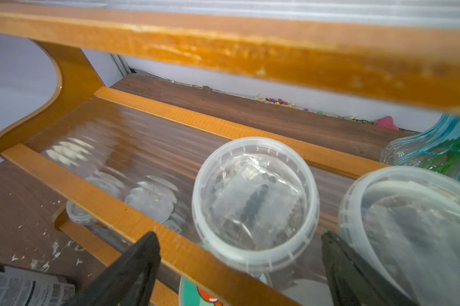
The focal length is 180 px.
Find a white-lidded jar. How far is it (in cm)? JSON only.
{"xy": [256, 200], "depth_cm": 9.8}
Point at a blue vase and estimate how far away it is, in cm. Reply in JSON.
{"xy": [452, 149], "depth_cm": 22.5}
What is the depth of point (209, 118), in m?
0.23
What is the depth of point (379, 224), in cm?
8.7
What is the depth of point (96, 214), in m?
0.16
